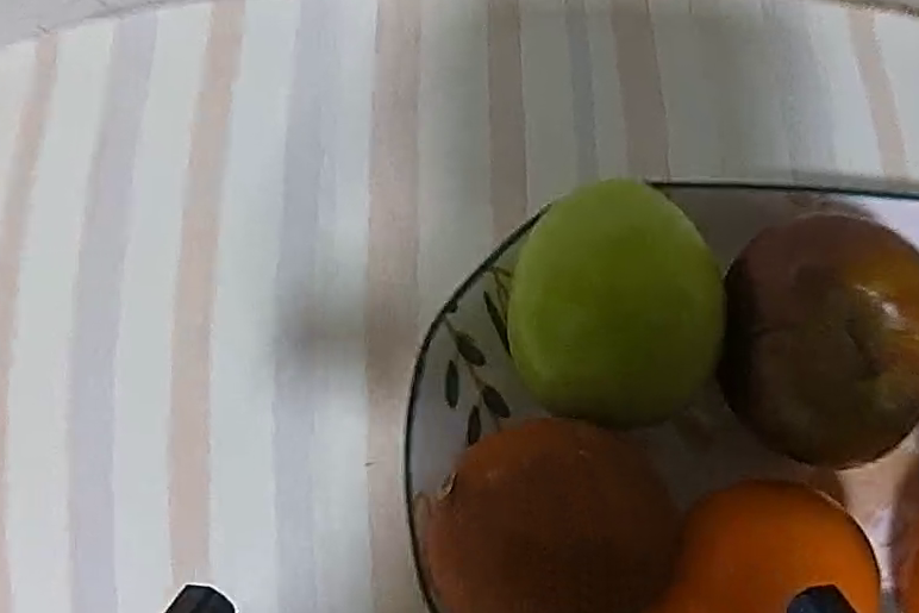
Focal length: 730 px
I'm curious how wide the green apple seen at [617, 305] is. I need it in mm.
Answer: Around 48 millimetres across.
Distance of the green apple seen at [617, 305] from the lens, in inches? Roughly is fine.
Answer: Somewhere near 6 inches.
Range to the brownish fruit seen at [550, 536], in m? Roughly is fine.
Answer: Depth: 0.15 metres.
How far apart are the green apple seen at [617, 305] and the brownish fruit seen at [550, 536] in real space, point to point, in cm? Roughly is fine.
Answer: Close to 5 centimetres.
